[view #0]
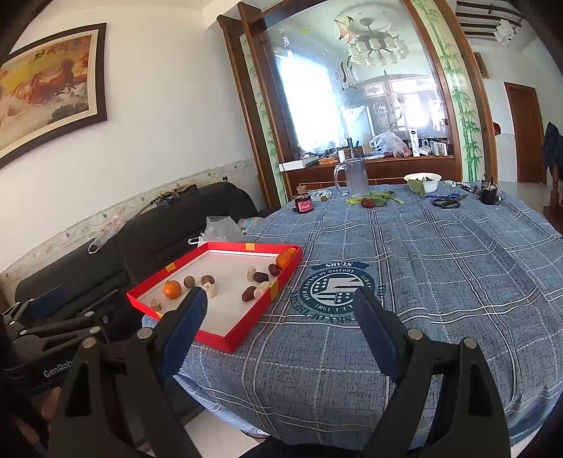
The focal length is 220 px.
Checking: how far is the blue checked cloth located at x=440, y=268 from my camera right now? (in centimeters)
27.9 centimeters

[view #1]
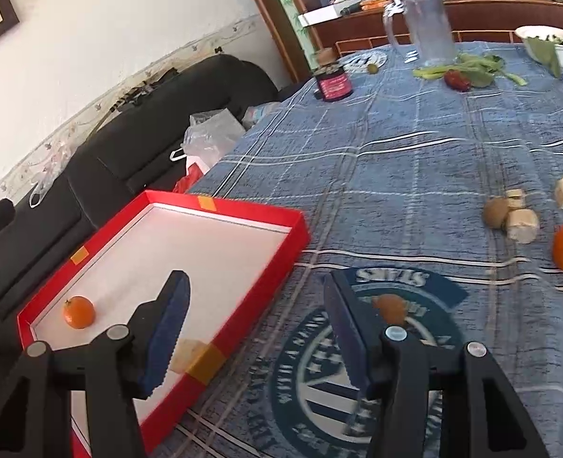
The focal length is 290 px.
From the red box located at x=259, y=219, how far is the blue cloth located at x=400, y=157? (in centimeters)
15.9 centimeters

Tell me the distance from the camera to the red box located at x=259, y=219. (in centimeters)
27.2 centimeters

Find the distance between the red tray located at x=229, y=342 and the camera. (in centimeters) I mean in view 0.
22.4 centimeters

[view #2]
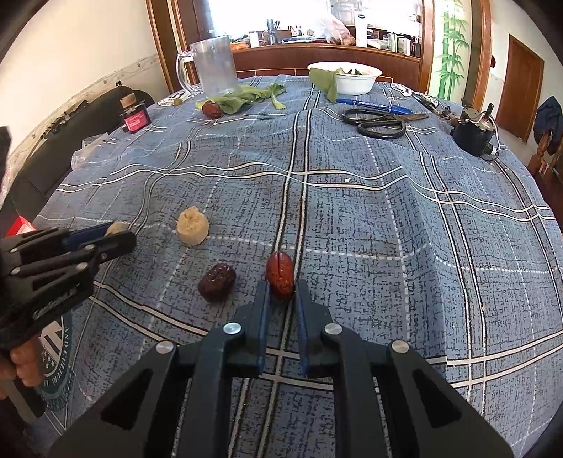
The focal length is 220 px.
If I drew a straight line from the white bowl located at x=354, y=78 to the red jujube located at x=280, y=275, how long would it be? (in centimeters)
37.3 centimeters

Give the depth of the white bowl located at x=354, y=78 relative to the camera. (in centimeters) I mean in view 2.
30.7 centimeters

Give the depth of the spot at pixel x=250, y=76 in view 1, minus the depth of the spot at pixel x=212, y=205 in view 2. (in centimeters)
106.5 centimeters

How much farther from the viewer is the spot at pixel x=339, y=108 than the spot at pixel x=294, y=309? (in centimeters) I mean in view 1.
22.2 centimeters

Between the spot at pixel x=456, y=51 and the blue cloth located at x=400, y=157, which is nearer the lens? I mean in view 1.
the blue cloth located at x=400, y=157

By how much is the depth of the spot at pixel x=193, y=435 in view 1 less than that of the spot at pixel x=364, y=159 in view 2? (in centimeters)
5.8 centimeters

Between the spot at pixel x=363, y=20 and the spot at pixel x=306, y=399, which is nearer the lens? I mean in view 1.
the spot at pixel x=306, y=399

